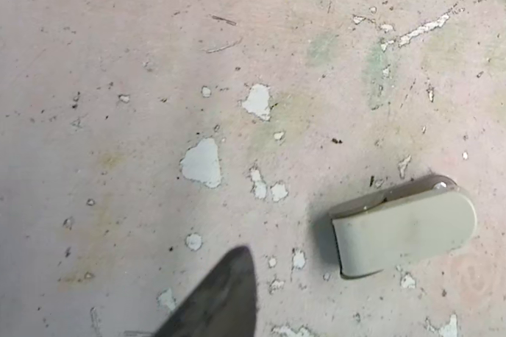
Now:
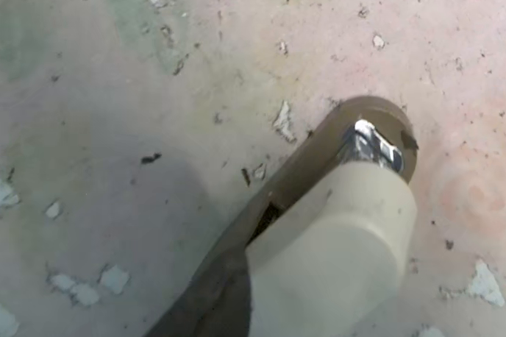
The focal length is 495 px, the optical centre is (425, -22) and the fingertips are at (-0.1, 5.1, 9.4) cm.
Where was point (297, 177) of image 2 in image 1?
[401, 191]
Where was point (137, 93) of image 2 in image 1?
[351, 107]
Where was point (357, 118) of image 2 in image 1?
[441, 181]
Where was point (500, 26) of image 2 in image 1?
out of view
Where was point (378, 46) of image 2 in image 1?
[463, 158]
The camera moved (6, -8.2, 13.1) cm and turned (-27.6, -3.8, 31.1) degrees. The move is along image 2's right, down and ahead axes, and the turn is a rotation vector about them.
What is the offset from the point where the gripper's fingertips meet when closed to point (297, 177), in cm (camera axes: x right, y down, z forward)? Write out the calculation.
In image 1: (401, 191)
Lens distortion: small
Corrected for the turn = (401, 191) rotated by (27.6, 3.8, -31.1) degrees = (477, -74)
Parallax in y = -74 - 177 = -251 px
Pixels from centre = -74 - (-22) = -52 px
Depth = (focal length · move down - pixels from centre · move ahead) / parallax = (495 · (-8.2) - (-52) · 13.1) / (-251) = (-4059 - (-681.2)) / (-251) = -3377.8 / (-251) = 13.5 cm
Right of the camera ≈ -3.5 cm
Down from the camera ≈ 5.0 cm
Offset = (right, down, depth) - fingertips = (-3.5, 5.0, 13.5) - (-0.1, 5.1, 9.4) = (-3.4, -0.1, 4.1) cm
Would the fingertips close on that exact spot? no
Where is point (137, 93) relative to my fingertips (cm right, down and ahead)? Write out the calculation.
In image 1: (351, 107)
Lens distortion: small
Corrected for the turn = (351, 107) rotated by (27.6, 3.8, -31.1) degrees = (396, -114)
Parallax in x = 396 - 137 = 259 px
Pixels from centre = 396 - 425 = -29 px
Depth = (focal length · move right - pixels from centre · move ahead) / parallax = (495 · 6 - (-29) · 13.1) / 259 = (2970 - (-379.9)) / 259 = 3349.9 / 259 = 12.9 cm
Right of the camera ≈ -7.5 cm
Down from the camera ≈ 2.7 cm
Offset = (right, down, depth) - fingertips = (-7.5, 2.7, 12.9) - (-0.1, 5.1, 9.4) = (-7.4, -2.4, 3.5) cm
Would the fingertips close on that exact spot? no
